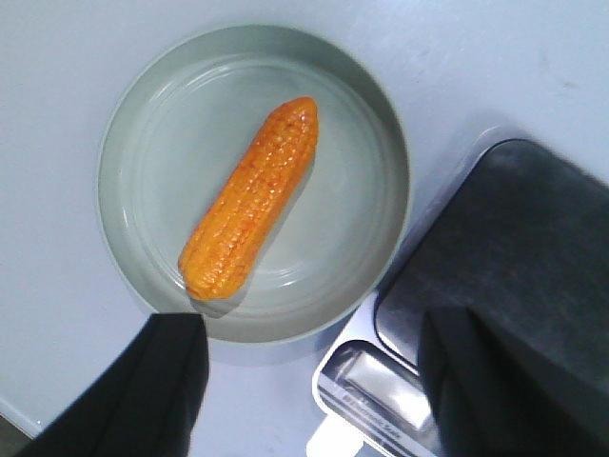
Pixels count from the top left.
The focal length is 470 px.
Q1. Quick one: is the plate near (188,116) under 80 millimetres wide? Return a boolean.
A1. False

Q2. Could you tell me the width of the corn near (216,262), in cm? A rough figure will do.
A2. About 4 centimetres

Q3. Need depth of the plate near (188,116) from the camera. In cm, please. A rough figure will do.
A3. About 31 centimetres

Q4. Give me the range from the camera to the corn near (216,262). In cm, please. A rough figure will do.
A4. About 27 centimetres

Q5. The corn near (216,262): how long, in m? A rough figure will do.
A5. About 0.14 metres

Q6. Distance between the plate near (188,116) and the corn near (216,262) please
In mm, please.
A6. About 103 millimetres

